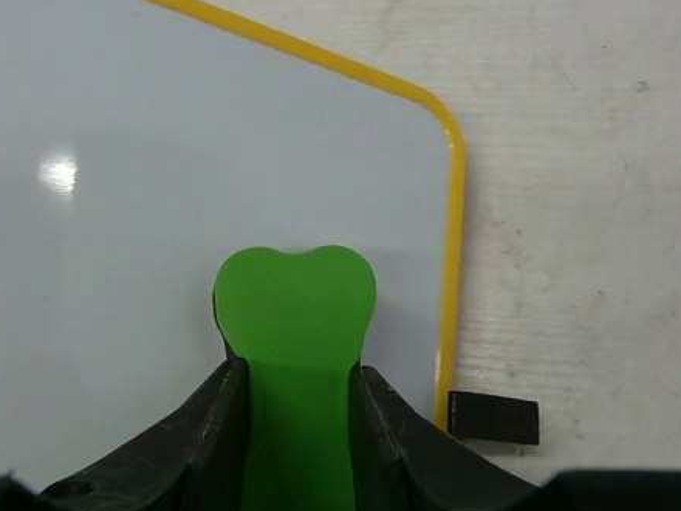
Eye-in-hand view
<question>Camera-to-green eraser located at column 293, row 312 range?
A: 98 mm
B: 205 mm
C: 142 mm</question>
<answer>C: 142 mm</answer>
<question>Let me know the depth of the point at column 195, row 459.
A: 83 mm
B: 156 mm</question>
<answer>A: 83 mm</answer>
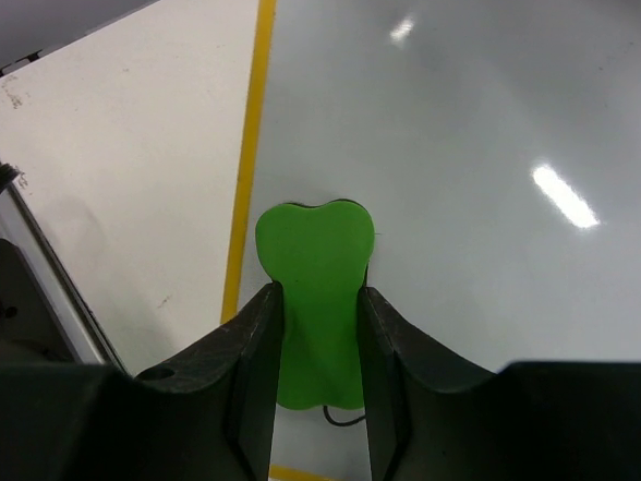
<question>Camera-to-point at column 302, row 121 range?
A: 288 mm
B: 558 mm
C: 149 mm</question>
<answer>C: 149 mm</answer>
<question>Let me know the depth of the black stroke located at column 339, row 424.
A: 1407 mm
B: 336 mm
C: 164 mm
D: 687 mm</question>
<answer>C: 164 mm</answer>
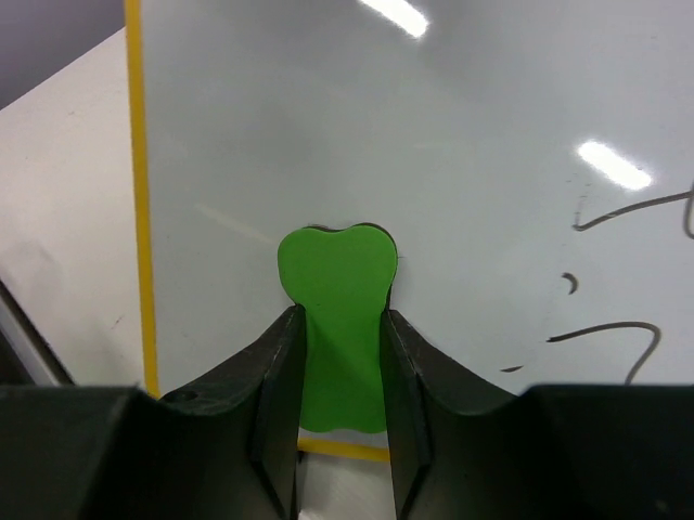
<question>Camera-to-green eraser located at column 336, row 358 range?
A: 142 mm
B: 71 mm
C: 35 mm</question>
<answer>A: 142 mm</answer>
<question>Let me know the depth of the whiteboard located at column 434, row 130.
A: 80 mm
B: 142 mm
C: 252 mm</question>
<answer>B: 142 mm</answer>
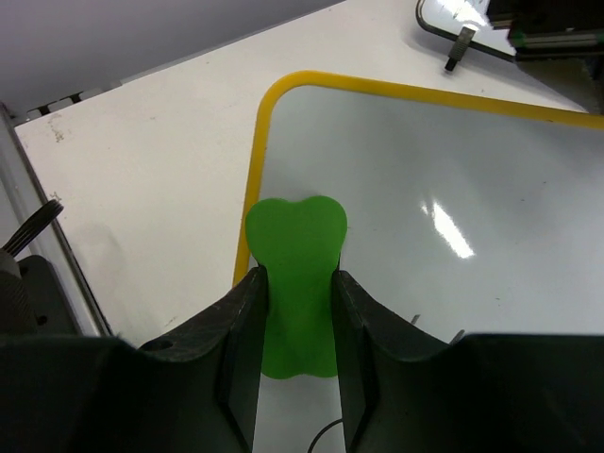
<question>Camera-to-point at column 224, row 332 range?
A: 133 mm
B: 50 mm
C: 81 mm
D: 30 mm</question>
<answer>C: 81 mm</answer>
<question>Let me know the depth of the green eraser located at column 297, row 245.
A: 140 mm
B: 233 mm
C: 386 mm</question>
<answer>A: 140 mm</answer>
